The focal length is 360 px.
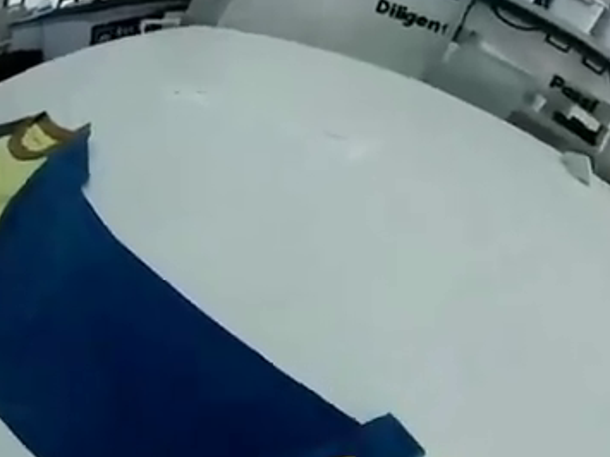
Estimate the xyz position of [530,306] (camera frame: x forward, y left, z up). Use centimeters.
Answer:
(24.3, -17.7, -5.7)

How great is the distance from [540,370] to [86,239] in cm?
31.4

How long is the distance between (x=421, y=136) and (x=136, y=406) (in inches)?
18.70

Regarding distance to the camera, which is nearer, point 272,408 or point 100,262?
point 272,408

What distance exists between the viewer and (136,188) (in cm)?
26.9

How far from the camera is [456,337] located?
8.07 inches

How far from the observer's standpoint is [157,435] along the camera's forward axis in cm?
12.9

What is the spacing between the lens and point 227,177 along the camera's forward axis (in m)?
0.298

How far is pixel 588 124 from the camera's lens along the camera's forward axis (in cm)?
167.6

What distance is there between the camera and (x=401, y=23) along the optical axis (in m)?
2.185

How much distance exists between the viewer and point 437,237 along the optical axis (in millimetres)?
289

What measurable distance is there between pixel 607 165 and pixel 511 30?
1.096 m

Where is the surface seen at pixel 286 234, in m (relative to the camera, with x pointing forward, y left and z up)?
(0.253, 0.013, -0.004)

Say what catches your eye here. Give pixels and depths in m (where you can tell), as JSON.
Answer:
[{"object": "blue sleeve", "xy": [133, 366], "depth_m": 0.152}, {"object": "cuff", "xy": [390, 438]}]

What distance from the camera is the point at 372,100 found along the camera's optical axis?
58.0 cm

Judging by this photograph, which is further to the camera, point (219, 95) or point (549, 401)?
point (219, 95)

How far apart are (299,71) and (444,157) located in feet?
1.121

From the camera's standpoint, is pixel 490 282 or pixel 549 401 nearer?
pixel 549 401
